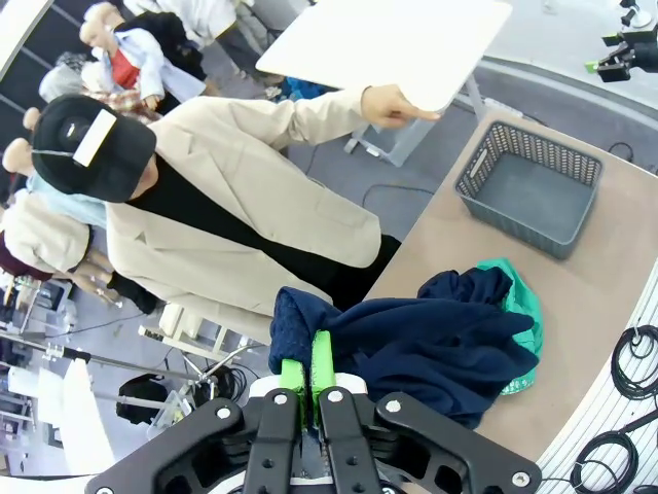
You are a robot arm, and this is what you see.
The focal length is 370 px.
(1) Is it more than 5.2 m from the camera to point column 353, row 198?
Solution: No.
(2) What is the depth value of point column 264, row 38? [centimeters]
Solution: 323.0 cm.
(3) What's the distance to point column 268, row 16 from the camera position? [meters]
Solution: 3.407 m.
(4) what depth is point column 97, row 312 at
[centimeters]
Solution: 379.5 cm.
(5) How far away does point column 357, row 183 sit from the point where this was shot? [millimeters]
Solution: 2311 mm.
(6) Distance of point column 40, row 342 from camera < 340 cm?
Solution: Yes.
